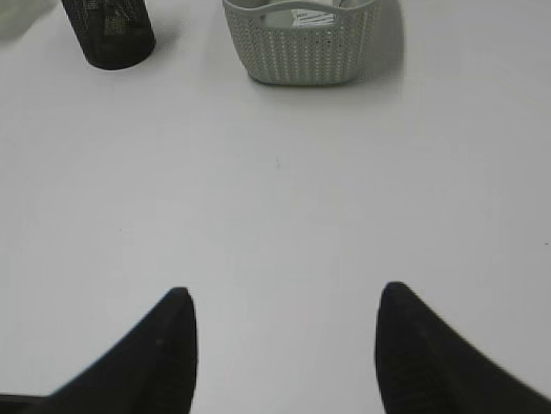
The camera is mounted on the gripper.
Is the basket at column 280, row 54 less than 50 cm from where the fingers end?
yes
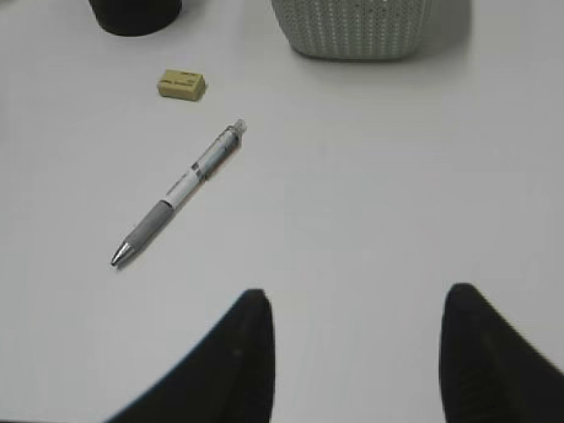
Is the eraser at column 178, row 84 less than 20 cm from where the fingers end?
no
